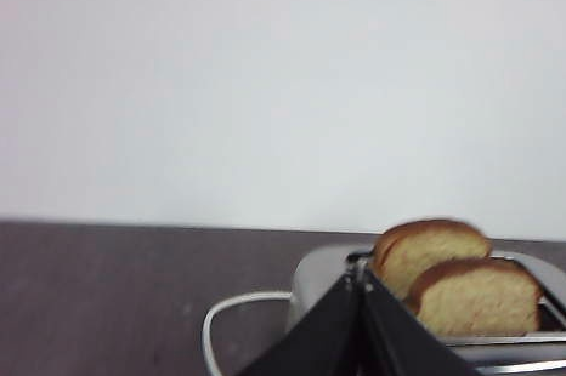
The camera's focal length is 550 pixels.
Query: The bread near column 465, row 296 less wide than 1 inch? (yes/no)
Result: no
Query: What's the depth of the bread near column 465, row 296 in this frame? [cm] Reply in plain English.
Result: The bread near column 465, row 296 has a depth from the camera of 38.1 centimeters.
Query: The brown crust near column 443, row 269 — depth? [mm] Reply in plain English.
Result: In this image, the depth of the brown crust near column 443, row 269 is roughly 380 millimeters.
